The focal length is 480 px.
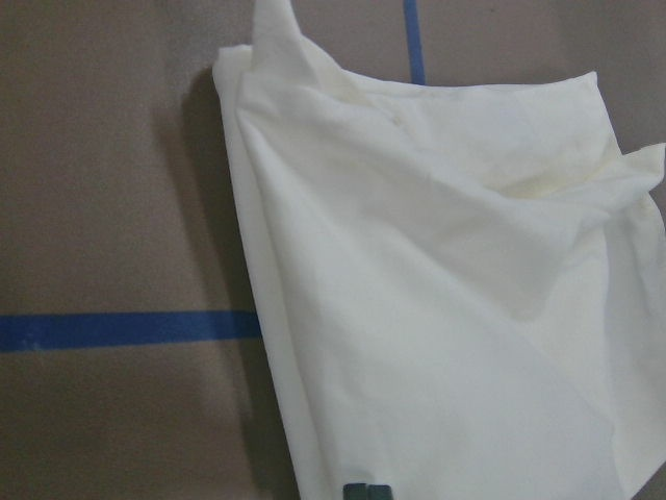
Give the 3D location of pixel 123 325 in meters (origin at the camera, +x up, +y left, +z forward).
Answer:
(-0.022, 0.063, 0.145)

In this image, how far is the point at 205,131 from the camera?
0.17 metres

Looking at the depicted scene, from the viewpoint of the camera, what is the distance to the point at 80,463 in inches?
5.22

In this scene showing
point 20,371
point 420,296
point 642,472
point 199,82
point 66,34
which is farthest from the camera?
point 642,472

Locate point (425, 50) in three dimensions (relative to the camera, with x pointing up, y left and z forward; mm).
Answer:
(105, -48, 252)

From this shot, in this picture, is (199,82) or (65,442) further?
(199,82)

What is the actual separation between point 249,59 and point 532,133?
172 mm

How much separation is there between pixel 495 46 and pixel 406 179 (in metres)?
0.15

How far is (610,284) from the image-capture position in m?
0.29

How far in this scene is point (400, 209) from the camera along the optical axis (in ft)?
0.65

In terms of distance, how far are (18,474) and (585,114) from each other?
339 millimetres

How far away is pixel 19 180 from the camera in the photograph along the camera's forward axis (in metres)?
0.14

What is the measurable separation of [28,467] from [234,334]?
0.07 m

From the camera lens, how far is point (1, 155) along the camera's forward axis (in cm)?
13.5

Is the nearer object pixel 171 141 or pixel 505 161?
pixel 171 141

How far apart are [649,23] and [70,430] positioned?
22.11 inches

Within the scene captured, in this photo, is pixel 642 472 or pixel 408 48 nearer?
pixel 408 48

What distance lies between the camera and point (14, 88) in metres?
0.14

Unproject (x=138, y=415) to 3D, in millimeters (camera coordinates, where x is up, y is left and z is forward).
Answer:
(-48, 58, 143)

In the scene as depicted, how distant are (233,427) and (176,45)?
0.13 meters

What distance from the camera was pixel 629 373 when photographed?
0.29 metres

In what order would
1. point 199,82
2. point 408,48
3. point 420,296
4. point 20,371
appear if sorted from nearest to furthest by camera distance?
point 20,371 → point 199,82 → point 420,296 → point 408,48

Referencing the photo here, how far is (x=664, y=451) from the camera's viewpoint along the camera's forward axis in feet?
1.02
